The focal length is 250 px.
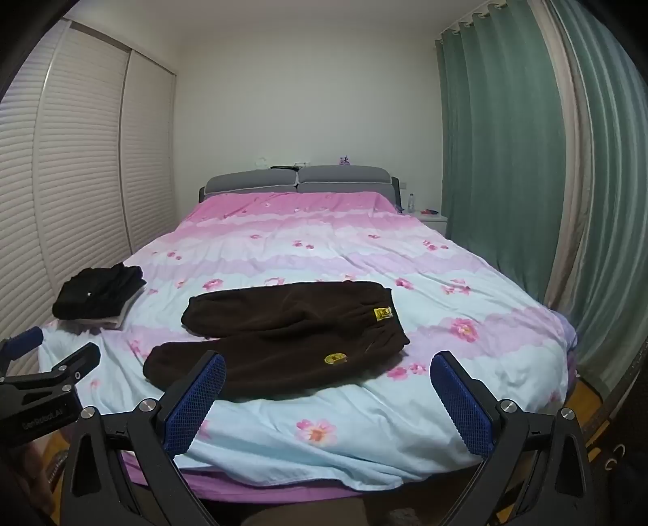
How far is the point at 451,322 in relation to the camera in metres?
0.555

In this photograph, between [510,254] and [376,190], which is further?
[376,190]

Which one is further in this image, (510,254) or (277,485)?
(510,254)

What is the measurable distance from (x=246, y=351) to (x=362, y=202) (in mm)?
1488

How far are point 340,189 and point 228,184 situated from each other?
40.91 inches

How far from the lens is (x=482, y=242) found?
5.962 feet

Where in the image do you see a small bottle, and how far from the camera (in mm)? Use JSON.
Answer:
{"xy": [411, 202], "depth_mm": 2504}

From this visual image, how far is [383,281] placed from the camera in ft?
2.431

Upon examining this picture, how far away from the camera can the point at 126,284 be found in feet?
1.968

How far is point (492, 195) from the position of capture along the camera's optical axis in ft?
5.254

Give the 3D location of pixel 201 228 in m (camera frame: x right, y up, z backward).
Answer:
(-0.781, 0.315, -1.391)

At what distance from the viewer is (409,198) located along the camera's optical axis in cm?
248.4

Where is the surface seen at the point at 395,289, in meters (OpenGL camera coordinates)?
(0.197, -0.030, -0.702)

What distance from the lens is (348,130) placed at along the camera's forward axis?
220.7cm

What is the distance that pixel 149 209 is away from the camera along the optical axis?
182.4 centimetres

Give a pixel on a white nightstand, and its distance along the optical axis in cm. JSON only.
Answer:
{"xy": [433, 219], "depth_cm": 239.5}

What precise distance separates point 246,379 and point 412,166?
102.61 inches

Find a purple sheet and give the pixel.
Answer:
(259, 492)

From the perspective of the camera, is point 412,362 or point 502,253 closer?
point 412,362

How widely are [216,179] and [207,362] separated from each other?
2489 millimetres
